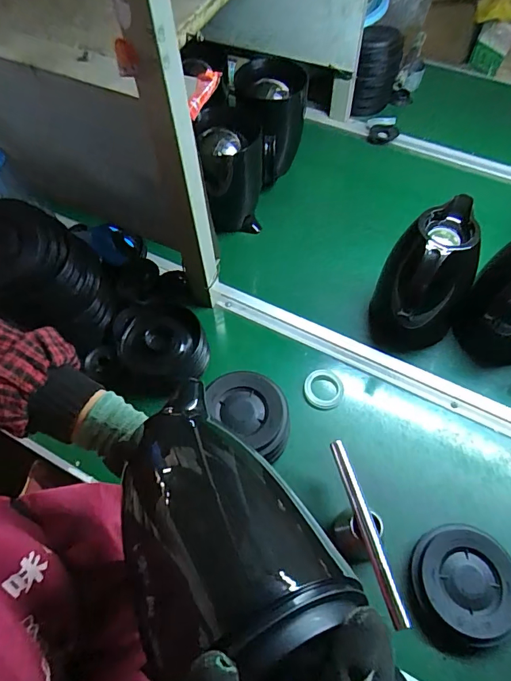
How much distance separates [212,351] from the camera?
693mm

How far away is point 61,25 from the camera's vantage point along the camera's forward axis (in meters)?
0.562

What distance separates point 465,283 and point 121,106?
486mm

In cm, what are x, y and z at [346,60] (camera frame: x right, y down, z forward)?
(16.5, -51.1, 79.4)

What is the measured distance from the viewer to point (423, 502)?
55.4 centimetres

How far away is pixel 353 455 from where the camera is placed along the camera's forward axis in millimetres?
588

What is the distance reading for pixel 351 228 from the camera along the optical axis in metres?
0.763

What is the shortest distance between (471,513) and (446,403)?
5.79 inches

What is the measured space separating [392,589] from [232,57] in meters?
0.979

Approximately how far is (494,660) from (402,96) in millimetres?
957

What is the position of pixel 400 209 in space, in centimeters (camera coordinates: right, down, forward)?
(25.0, -22.7, 75.0)

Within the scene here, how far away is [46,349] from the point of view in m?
0.385

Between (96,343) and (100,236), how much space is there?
191mm

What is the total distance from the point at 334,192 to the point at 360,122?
21.6cm

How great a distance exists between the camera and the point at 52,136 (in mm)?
609

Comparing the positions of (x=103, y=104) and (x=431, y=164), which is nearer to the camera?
(x=103, y=104)

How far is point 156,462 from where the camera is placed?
37.5 centimetres

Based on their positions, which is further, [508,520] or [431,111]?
[431,111]

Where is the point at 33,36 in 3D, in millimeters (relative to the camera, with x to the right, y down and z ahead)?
(-284, -388, 555)

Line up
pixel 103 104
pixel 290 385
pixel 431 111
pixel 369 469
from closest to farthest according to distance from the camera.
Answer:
pixel 103 104 → pixel 369 469 → pixel 290 385 → pixel 431 111

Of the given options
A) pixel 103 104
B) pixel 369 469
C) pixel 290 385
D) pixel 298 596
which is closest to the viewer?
pixel 298 596

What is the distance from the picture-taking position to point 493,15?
1.712 metres

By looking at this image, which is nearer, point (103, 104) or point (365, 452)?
point (103, 104)
